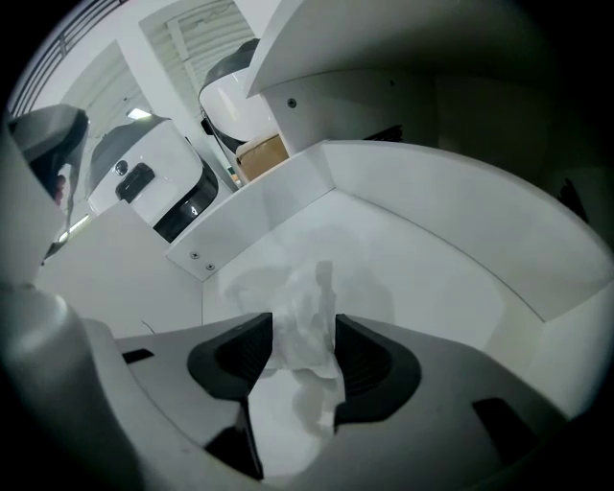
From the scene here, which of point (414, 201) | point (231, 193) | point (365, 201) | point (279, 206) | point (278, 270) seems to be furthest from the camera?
point (231, 193)

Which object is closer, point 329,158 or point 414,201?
point 414,201

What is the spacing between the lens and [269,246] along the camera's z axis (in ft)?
0.669

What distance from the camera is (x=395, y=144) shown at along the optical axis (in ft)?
0.342

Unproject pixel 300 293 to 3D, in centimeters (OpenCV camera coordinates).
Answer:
(-0.6, 5.2, 14.1)

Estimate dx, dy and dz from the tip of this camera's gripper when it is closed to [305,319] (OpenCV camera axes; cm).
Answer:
(0.6, 1.7, 1.6)

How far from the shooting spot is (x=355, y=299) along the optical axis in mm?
118

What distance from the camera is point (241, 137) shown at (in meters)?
0.464

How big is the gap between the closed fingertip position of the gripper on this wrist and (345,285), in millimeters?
51

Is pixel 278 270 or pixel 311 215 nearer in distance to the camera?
pixel 278 270

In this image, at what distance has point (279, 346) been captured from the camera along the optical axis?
0.372 feet

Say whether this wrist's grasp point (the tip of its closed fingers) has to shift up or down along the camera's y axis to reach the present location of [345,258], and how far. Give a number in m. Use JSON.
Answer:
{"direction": "up", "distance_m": 0.037}

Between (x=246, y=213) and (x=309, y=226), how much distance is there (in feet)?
0.302

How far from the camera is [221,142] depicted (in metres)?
0.567

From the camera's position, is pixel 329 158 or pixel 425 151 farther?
pixel 329 158

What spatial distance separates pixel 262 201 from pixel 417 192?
0.188 metres

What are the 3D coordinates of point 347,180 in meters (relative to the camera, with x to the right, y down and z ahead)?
(0.059, -0.091, 0.198)

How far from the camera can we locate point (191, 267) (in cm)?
18.8

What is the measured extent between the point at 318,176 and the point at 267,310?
0.662ft

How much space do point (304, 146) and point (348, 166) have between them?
8.6 cm

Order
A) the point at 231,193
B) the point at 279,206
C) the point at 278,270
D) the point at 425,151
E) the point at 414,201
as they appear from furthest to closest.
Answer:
the point at 231,193 > the point at 279,206 > the point at 278,270 > the point at 414,201 > the point at 425,151

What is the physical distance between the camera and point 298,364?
0.099m

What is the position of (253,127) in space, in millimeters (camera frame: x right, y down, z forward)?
(-199, -432, 437)

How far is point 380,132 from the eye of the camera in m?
0.244

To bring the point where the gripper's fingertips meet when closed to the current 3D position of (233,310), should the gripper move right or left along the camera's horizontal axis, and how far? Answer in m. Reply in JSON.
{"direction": "left", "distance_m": 0.082}

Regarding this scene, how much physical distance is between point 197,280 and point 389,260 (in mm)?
269

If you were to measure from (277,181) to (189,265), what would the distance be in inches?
7.24
